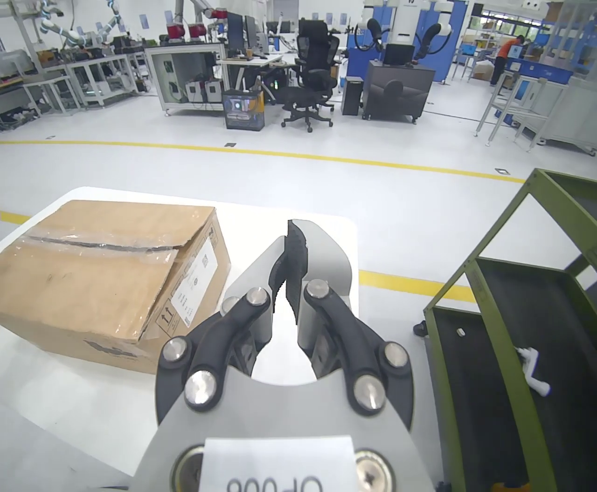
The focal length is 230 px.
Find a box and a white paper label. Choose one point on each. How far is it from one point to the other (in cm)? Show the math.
Box: pixel (100, 282), depth ≈ 29.0 cm
White paper label: pixel (187, 297), depth ≈ 34.0 cm
Difference across the image ≈ 10.1 cm
Depth difference = 34.0 - 29.0 = 5.0 cm
Distance = √(difference across the image² + depth difference²) = √(10.1² + 5.0²) = 11.3 cm
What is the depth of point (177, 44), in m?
2.81
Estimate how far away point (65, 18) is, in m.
3.61
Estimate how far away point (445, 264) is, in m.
1.31
